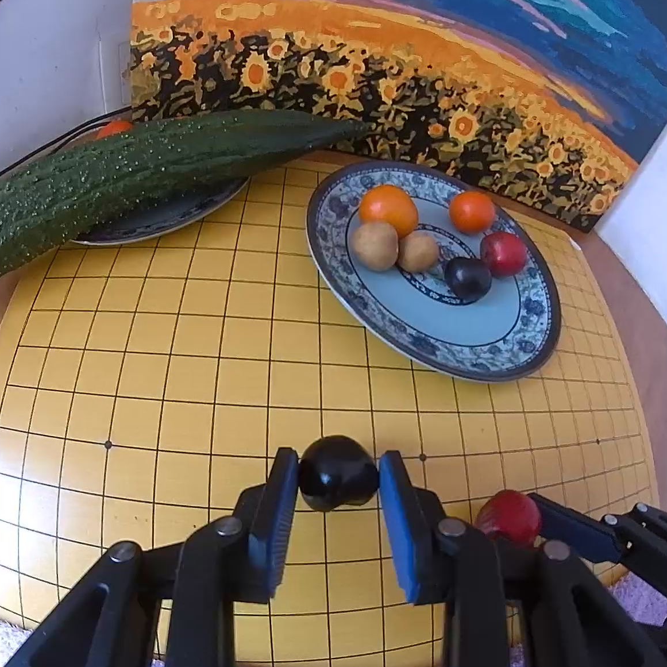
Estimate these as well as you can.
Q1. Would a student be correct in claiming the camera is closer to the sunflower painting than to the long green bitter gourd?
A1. No

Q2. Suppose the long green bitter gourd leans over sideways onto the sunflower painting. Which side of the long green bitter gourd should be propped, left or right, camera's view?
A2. Right

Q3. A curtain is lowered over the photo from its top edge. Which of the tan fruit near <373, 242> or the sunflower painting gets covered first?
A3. The sunflower painting

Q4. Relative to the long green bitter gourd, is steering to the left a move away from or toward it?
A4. Toward

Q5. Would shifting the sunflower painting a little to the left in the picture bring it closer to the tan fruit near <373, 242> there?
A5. Yes

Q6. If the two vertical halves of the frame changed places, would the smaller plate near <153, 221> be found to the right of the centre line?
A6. Yes

